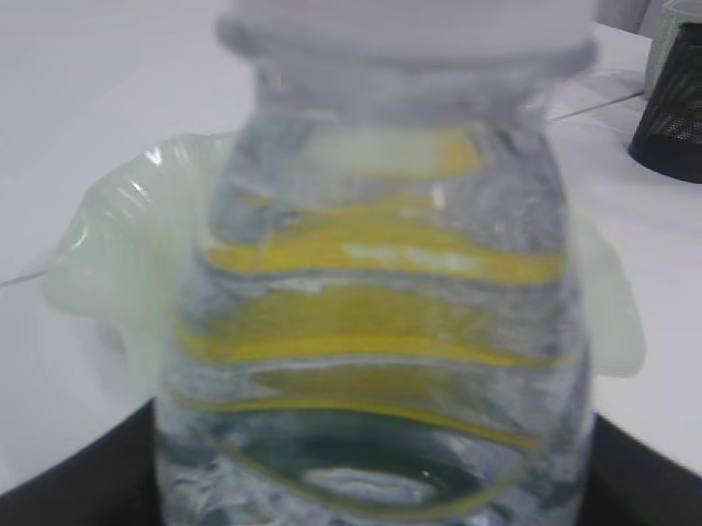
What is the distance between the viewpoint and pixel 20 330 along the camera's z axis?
0.713ft

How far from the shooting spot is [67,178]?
1.050ft

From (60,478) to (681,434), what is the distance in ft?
0.729

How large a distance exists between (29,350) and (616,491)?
8.32 inches

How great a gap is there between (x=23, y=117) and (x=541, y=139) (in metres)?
0.401

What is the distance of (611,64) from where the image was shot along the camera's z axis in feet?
2.347

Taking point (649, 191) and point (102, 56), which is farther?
point (102, 56)

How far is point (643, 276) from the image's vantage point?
30.7 cm

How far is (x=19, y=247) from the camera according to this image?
0.865 ft

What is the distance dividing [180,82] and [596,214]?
13.74 inches

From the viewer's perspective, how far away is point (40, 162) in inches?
13.00

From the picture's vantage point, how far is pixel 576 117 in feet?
1.733

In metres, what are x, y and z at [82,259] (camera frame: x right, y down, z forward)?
(-0.114, 0.006, 0.230)

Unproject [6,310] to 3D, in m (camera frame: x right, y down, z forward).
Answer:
(-0.144, 0.027, 0.226)

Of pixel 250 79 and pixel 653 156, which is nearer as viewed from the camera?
pixel 653 156

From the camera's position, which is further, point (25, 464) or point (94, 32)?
point (94, 32)

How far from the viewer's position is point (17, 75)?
0.438 m

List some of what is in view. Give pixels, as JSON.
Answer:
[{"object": "bottle", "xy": [378, 318]}]
